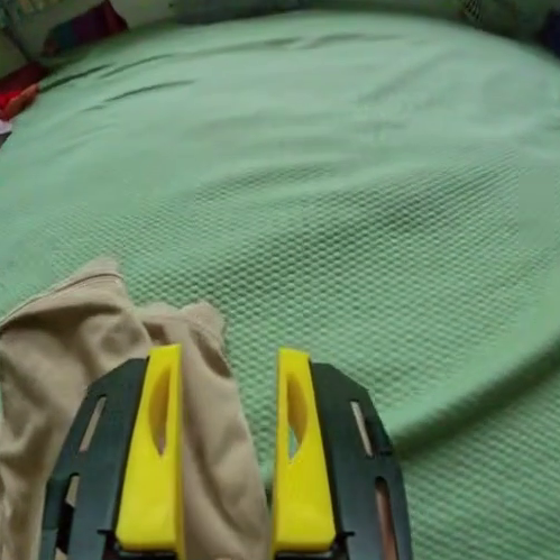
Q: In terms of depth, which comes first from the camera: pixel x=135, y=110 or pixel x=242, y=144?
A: pixel x=242, y=144
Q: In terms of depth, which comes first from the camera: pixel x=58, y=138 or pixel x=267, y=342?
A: pixel x=267, y=342
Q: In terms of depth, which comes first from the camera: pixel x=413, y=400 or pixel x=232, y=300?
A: pixel x=413, y=400
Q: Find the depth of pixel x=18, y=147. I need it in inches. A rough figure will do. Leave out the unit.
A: 26
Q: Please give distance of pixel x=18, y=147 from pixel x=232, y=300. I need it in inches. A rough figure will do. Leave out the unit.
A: 33
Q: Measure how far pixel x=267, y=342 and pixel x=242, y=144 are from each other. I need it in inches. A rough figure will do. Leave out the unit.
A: 12
